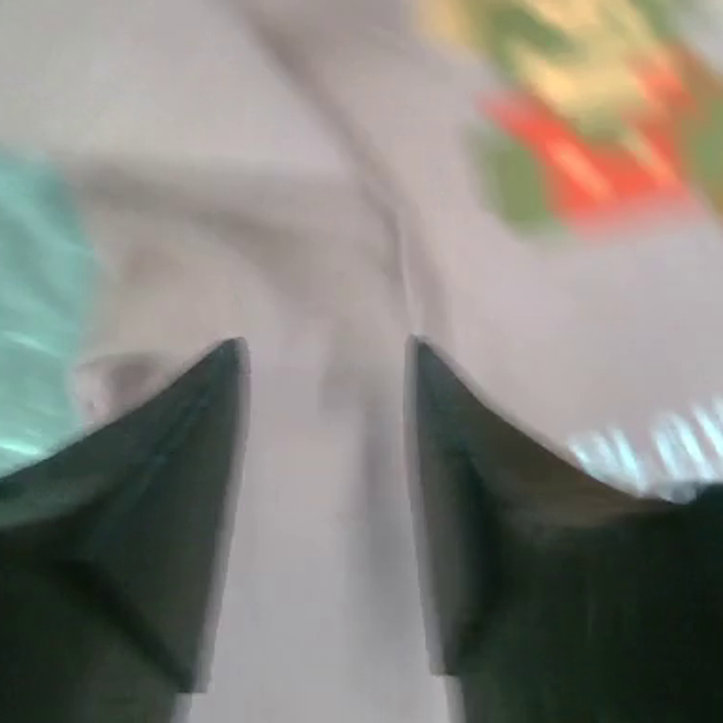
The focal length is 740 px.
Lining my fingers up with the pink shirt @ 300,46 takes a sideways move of 11 mm left.
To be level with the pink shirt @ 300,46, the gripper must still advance 116 mm.
